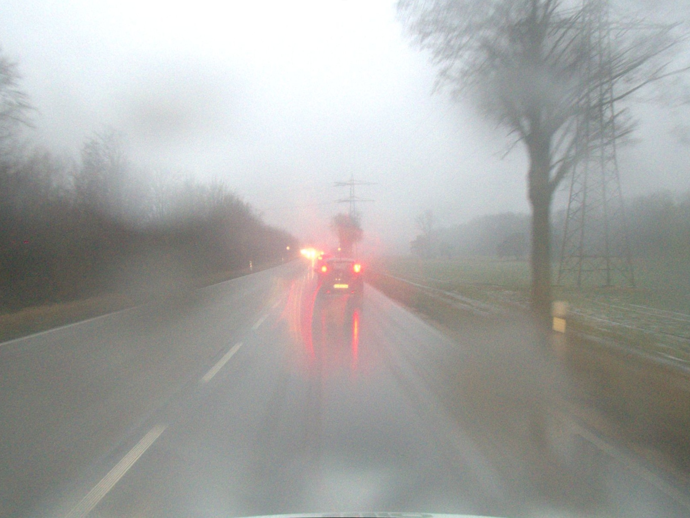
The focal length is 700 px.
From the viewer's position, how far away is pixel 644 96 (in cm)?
1843

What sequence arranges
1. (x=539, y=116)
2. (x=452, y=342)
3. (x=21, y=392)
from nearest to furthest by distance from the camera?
1. (x=21, y=392)
2. (x=452, y=342)
3. (x=539, y=116)

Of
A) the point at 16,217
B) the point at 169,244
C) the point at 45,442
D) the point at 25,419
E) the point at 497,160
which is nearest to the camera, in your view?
the point at 45,442

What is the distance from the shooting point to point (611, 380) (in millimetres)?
8566

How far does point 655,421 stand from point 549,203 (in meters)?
11.1

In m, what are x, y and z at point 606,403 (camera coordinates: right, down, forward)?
(2.85, 1.49, 7.60)

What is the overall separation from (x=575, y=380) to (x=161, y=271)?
104 feet

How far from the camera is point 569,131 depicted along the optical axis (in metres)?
17.0

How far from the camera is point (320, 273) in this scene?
937 inches

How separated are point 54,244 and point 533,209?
17.9 meters

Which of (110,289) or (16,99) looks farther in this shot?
(110,289)

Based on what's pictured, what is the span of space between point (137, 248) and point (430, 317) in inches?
891

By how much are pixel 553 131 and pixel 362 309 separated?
364 inches

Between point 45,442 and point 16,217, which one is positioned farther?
point 16,217

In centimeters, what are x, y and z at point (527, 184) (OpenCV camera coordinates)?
(458, -179, 1749)

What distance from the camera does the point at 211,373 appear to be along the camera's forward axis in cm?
908

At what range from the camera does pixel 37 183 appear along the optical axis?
29519 mm

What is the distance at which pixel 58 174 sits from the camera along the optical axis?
29.7m

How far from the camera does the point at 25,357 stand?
10.2 metres

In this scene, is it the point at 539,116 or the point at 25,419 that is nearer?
the point at 25,419

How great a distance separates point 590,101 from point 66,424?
1435 centimetres

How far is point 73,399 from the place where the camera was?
7425 millimetres

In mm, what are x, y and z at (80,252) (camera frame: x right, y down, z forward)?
(-10756, -245, 28291)
